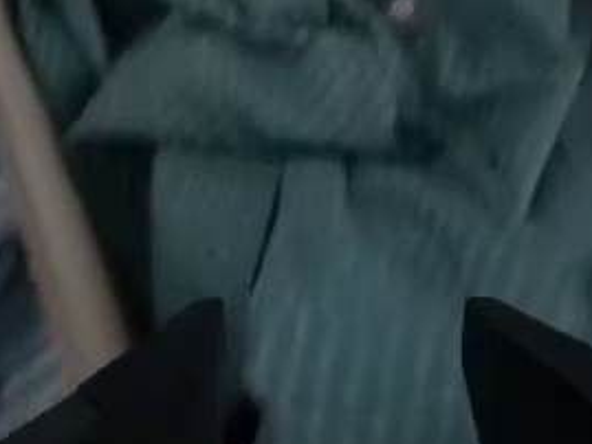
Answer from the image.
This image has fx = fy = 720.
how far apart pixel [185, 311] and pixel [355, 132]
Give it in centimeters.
Approx. 17.3 centimeters

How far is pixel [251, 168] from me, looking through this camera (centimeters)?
Approx. 25.3 centimeters

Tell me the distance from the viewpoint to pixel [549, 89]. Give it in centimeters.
Approx. 27.0 centimeters

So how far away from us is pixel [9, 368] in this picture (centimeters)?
Approx. 35.5 centimeters

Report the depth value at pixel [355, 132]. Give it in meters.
Approx. 0.260 meters

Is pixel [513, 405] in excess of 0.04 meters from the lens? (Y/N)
Y

